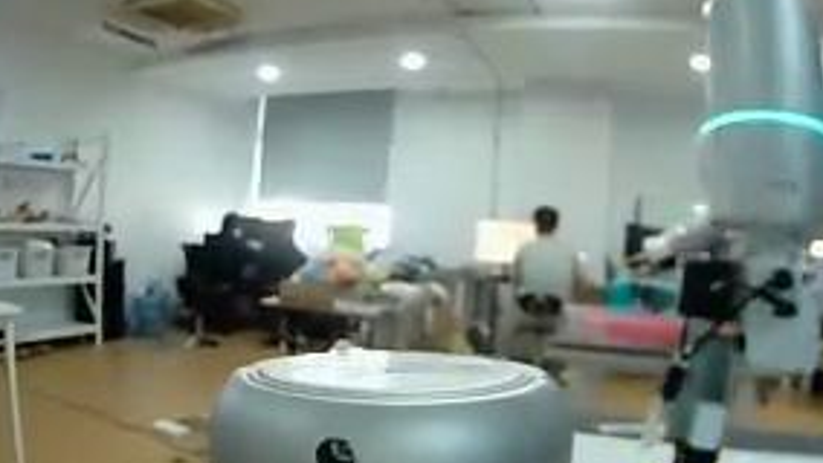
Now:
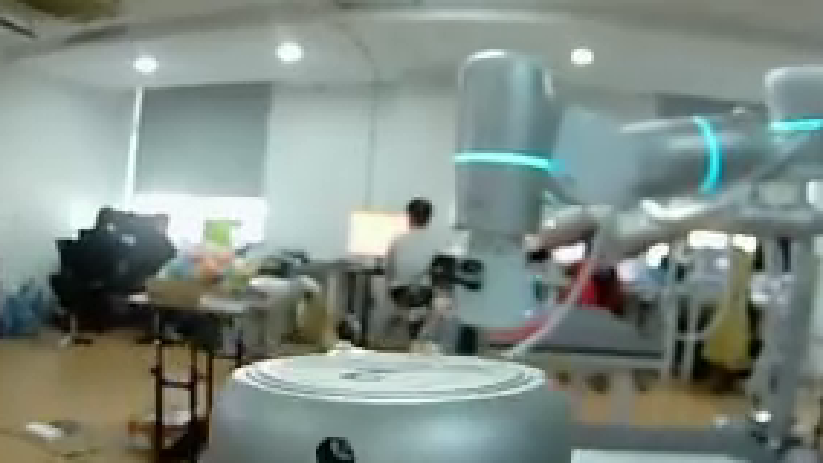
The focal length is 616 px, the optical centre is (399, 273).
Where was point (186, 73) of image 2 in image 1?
[309, 81]
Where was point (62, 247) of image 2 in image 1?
[187, 250]
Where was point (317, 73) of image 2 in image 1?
[439, 81]
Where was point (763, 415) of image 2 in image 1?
out of view
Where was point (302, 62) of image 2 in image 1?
[425, 70]
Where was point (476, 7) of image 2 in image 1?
[596, 14]
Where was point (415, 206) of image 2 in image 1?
[542, 214]
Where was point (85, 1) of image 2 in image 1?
[205, 12]
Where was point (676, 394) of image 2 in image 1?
[795, 407]
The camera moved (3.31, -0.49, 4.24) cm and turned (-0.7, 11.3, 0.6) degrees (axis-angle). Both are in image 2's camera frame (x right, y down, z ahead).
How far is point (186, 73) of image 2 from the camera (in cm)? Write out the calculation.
Match in image 1: (309, 81)
Lens distortion: too large to triangulate
Depth by eye ≈ 515.1 cm
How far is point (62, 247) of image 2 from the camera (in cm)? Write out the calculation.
Match in image 1: (187, 250)
Lens distortion: too large to triangulate
Depth by eye ≈ 515.5 cm
